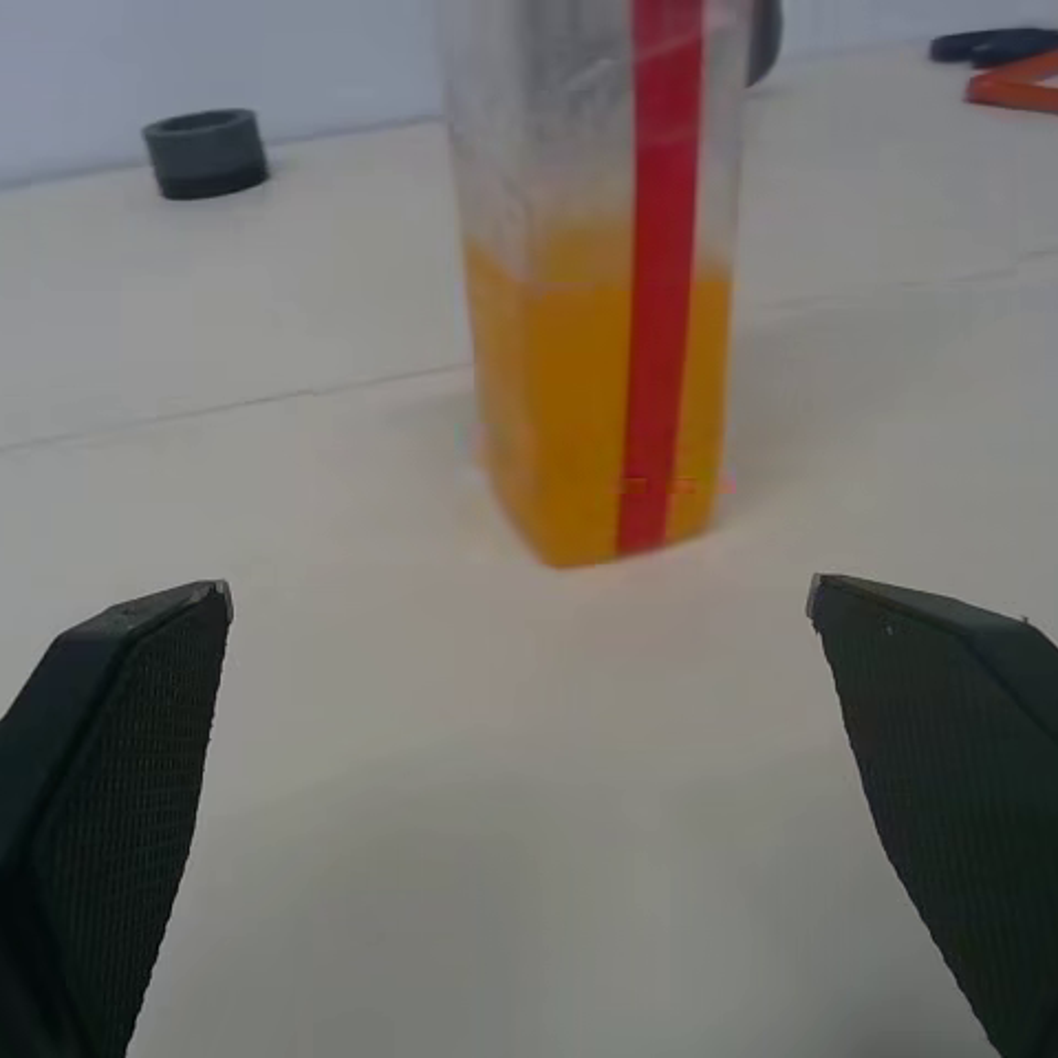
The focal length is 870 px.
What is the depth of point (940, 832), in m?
0.077
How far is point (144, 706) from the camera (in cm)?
7.6
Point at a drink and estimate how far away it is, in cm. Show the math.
Position in the image: (587, 397)
Edge pixels: (466, 283), (732, 283)
Size in the image = 732 - 466 = 266 px
Physical size ≈ 5.7 cm
Distance = focal length × physical size / size in the image = 870 × 5.7 / 266 = 18.6 cm
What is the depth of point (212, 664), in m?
0.097
